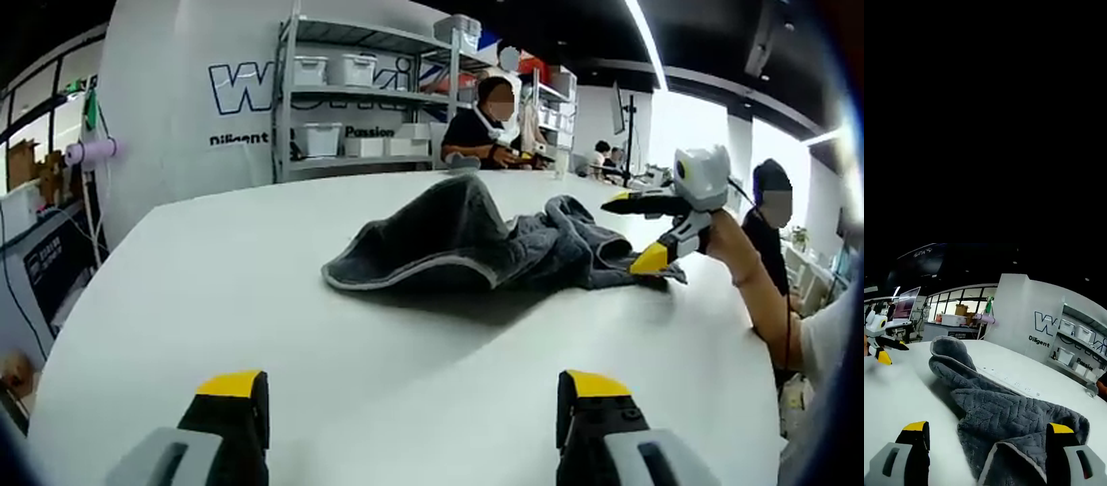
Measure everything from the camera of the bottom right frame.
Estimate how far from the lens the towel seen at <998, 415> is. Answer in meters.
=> About 0.151 m.
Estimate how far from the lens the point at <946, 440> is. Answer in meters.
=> About 0.132 m.
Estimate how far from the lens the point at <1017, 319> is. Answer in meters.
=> About 2.568 m.
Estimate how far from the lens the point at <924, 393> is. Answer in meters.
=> About 0.218 m.
